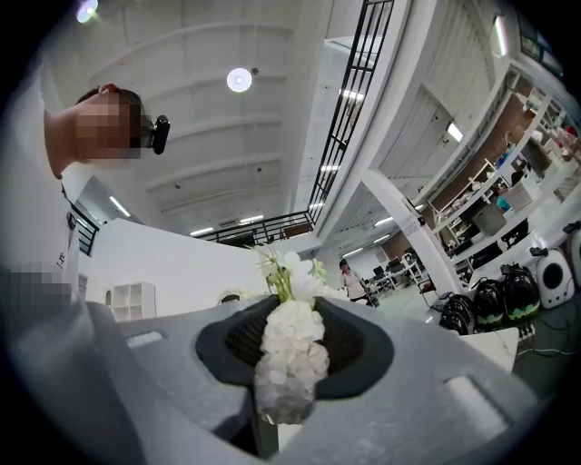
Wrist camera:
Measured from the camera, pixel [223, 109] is 3.2 m away.
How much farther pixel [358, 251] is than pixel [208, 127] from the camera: 2.9 m.
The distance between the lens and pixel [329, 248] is 5.3 m.
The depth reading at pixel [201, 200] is 5.4 m.
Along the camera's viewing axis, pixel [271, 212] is 7.7 m out.
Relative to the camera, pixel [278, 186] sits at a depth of 6.5 m.
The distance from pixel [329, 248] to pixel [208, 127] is 6.1 m.
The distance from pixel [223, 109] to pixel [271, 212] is 5.3 m.
